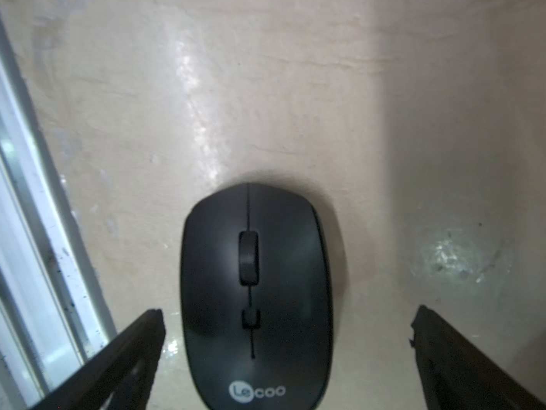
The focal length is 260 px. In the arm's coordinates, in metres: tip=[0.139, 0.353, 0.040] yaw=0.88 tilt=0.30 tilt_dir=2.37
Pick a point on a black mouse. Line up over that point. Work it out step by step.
Black mouse: pixel (255, 294)
Spot straight below the gripper: (289, 328)
Offset right in the image: about -0.013 m
Offset up in the image: about 0.013 m
Image right, in the arm's axes = (cos(yaw), sin(yaw)) = (cos(0.88), sin(0.88)) = (0.637, 0.771)
Image up, in the arm's axes = (-sin(yaw), cos(yaw)) = (-0.771, 0.637)
Move = offset right * image right + offset up * image up = -0.013 * (0.637, 0.771) + 0.013 * (-0.771, 0.637) = (-0.018, -0.002) m
New position = tip + move = (0.139, 0.353) + (-0.018, -0.002) = (0.121, 0.351) m
Distance to move = sqrt((-0.018)^2 + (-0.002)^2) = 0.018 m
Already lined up (within 0.02 m)? 0.018 < 0.02, so yes
